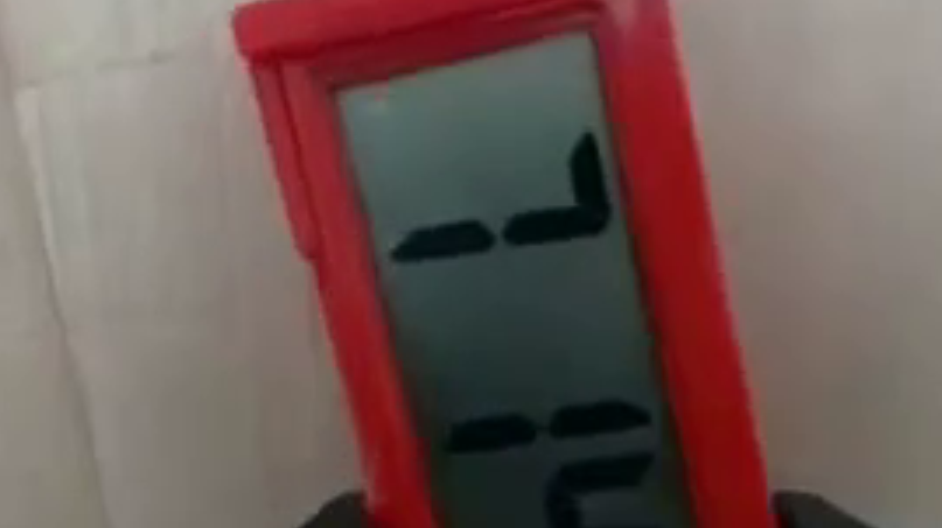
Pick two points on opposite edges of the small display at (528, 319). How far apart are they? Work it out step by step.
True size ≈ 2.1 cm
Endpoints: (397, 350), (640, 294)
Size in pixels = √((640 − 397)² + (350 − 294)²) = 249 px
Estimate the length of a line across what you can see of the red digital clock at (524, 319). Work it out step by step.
True size ≈ 3.2 cm
Endpoints: (338, 363), (720, 274)
Size in pixels = √((720 − 338)² + (363 − 274)²) = 392 px
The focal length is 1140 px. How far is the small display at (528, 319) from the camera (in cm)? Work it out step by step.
Depth = focal length × true size / size in pixels = 1140 × 2.1 / 249 = 9.6 cm
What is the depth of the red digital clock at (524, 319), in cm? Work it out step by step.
Depth = focal length × true size / size in pixels = 1140 × 3.2 / 392 = 9.3 cm
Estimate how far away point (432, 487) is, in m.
0.098
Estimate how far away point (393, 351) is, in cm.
9.6
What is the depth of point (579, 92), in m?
0.092
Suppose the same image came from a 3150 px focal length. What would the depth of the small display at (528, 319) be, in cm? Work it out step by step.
Depth = focal length × true size / size in pixels = 3150 × 2.1 / 249 = 26.6 cm
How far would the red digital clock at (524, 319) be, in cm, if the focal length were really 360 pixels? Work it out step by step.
Depth = focal length × true size / size in pixels = 360 × 3.2 / 392 = 2.9 cm
